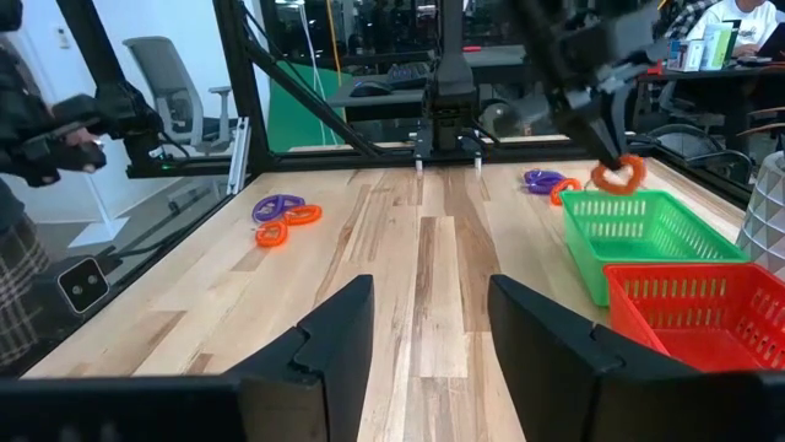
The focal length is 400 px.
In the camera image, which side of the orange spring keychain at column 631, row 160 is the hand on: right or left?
left

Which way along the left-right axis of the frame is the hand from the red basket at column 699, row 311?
left

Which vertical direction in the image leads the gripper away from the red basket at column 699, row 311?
up

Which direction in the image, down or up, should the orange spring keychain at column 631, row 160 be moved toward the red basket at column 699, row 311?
down

